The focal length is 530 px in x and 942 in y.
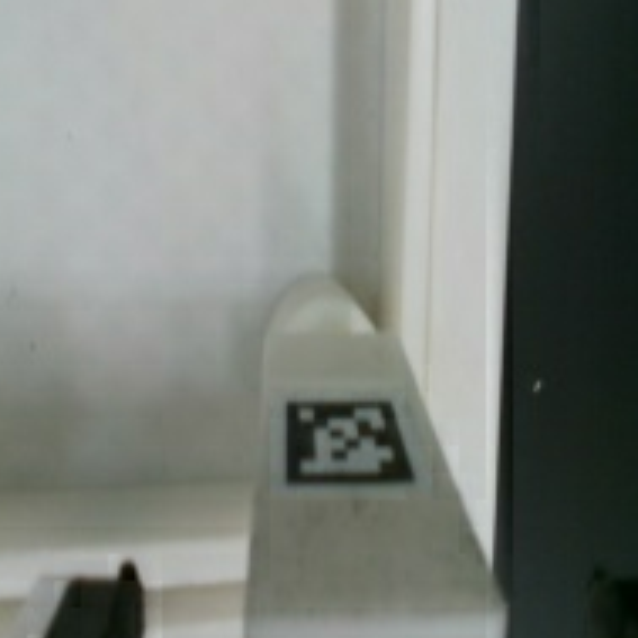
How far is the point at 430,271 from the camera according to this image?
0.458ft

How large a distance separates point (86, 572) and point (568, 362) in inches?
6.03

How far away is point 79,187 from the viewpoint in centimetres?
15.0

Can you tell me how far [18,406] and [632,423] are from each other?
199mm

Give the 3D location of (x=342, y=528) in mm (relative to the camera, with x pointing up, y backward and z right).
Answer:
(-18, -80, 4)

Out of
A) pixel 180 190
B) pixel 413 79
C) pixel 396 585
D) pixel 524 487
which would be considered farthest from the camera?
pixel 524 487

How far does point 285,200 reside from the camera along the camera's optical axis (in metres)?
0.16

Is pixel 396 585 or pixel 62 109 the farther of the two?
pixel 62 109

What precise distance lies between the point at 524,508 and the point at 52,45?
0.17 meters

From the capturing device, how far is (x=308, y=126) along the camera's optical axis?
0.513 feet

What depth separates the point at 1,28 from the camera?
0.14 m

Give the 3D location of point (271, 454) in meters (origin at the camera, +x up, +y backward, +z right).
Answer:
(-0.013, -0.092, -0.008)

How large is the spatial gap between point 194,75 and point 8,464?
0.269 ft

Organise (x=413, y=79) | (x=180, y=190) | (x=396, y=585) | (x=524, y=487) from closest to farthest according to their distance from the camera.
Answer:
(x=396, y=585) → (x=413, y=79) → (x=180, y=190) → (x=524, y=487)

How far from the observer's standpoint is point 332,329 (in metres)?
0.14

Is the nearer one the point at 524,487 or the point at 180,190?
the point at 180,190

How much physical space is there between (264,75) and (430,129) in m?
0.05

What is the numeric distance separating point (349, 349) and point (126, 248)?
72 mm

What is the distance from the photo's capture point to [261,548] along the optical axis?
7.7 centimetres

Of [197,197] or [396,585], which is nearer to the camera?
[396,585]

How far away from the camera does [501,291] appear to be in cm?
14.4

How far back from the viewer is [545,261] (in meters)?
0.18

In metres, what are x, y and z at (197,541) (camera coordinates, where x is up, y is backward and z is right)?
(-0.033, -0.140, -0.032)
